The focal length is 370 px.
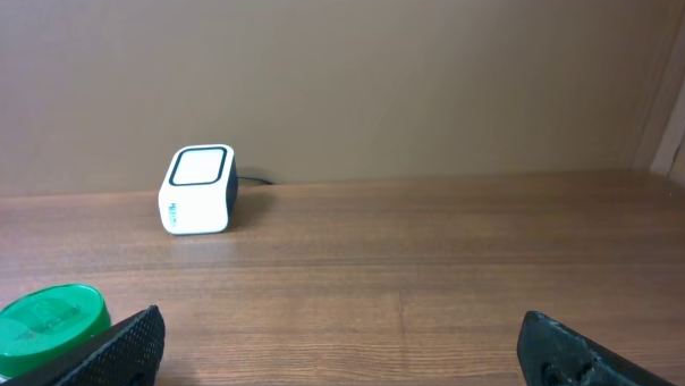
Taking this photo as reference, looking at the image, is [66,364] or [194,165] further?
[194,165]

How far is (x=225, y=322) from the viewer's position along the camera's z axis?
353mm

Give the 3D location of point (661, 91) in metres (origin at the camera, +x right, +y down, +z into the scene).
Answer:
(0.511, -0.163, 0.585)

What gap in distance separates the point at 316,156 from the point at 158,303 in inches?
13.16

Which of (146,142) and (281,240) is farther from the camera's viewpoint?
(146,142)

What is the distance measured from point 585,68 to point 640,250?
0.29 metres

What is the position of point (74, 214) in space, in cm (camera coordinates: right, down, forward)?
(-42.2, 3.3, 57.2)

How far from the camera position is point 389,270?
41.5 cm

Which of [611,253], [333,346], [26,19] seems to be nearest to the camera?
[333,346]

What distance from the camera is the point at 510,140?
616 millimetres

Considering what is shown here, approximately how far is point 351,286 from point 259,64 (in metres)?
0.36

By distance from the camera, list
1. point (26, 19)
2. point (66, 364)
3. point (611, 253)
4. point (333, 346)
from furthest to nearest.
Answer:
point (26, 19) > point (611, 253) > point (333, 346) > point (66, 364)

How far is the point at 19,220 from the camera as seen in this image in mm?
556

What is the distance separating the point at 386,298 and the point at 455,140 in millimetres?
340

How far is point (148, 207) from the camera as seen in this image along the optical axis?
0.58 meters

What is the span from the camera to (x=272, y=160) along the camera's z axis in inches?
24.54

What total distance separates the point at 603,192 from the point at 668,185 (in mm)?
113

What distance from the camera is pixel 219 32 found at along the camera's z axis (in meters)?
0.53

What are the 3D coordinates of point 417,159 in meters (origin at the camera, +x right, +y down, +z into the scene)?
(0.128, -0.057, 0.628)

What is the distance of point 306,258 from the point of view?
44.2cm

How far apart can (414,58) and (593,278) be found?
37.4 cm

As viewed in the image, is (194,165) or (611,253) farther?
(194,165)

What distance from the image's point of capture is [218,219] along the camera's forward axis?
493 millimetres
